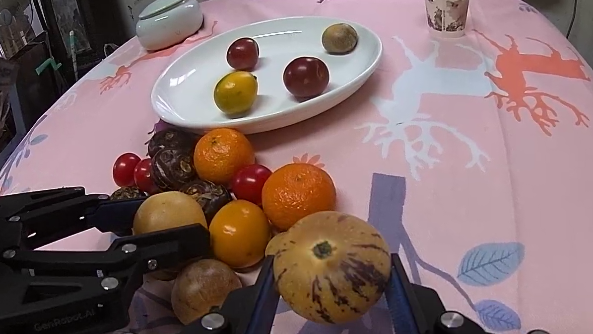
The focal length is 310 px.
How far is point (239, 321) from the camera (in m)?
0.076
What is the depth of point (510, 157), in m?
0.207
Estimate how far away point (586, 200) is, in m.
0.169
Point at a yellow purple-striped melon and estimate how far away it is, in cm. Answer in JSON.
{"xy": [333, 274], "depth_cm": 9.3}
